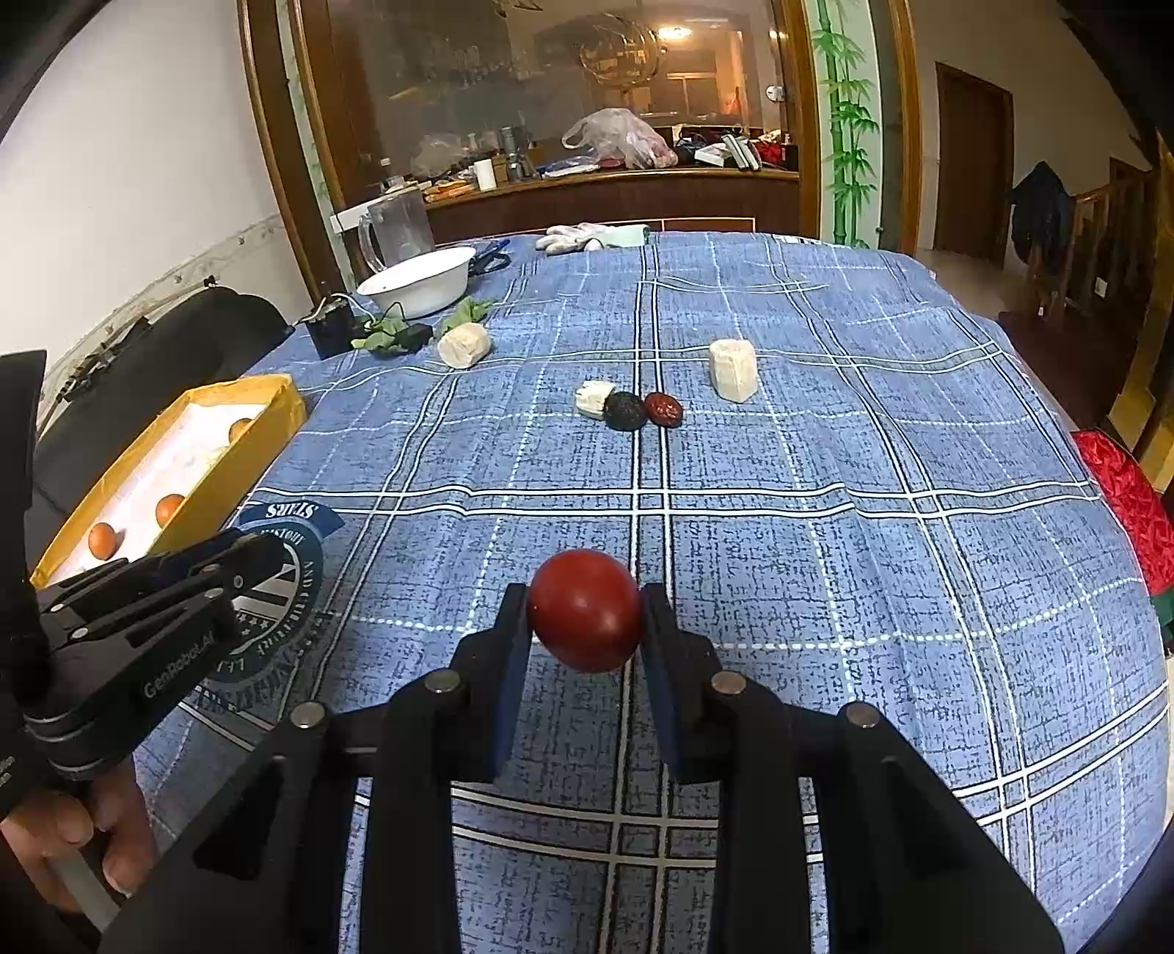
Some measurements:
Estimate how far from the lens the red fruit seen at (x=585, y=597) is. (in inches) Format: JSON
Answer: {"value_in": 3.8}
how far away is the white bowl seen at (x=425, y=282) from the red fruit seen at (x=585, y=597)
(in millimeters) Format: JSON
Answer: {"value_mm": 411}
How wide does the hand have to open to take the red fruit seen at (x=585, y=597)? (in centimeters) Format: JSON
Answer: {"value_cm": 2.6}
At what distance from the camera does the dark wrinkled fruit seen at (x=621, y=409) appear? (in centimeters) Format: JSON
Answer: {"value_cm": 24.2}
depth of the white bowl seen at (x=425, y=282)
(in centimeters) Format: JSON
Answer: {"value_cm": 40.2}
